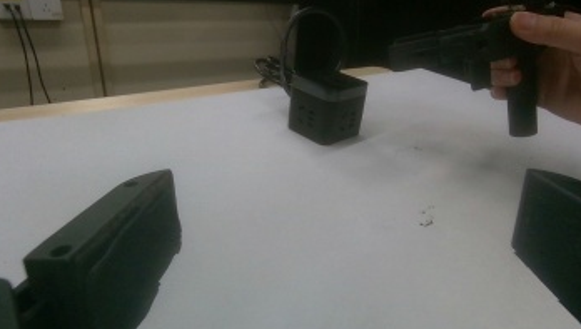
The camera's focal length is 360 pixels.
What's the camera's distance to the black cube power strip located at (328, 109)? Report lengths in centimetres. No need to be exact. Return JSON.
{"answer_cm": 34}

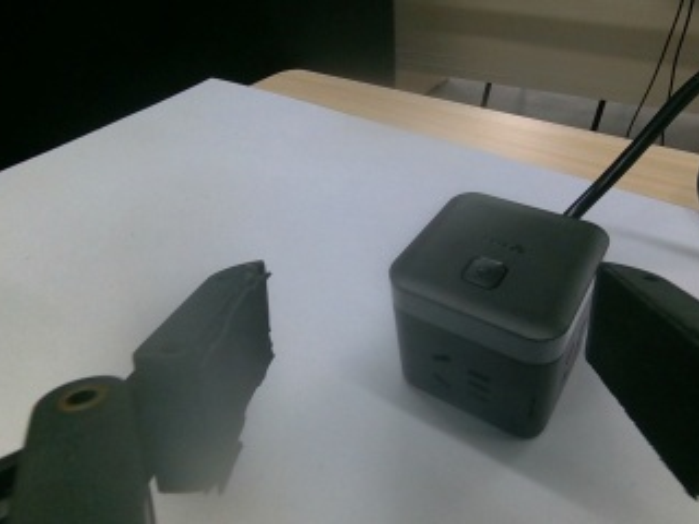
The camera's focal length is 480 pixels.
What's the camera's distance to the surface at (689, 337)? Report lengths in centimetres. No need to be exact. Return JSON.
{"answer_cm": 7}

